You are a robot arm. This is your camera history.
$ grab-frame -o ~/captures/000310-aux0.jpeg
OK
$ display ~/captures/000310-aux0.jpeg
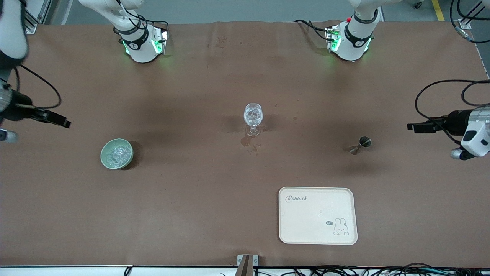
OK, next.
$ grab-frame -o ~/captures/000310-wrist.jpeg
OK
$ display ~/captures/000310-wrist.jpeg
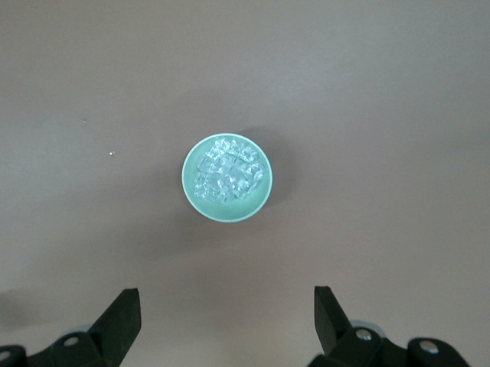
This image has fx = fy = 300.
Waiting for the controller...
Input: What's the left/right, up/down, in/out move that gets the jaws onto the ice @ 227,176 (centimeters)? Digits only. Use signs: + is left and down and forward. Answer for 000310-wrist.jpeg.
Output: (+1.7, -3.8, +30.1)
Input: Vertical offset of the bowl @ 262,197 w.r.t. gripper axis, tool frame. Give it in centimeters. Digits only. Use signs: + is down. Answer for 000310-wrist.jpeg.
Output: -0.8
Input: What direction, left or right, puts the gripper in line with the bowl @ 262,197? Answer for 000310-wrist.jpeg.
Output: right
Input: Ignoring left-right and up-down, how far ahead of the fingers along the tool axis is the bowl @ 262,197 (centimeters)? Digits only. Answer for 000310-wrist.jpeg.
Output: 28.3
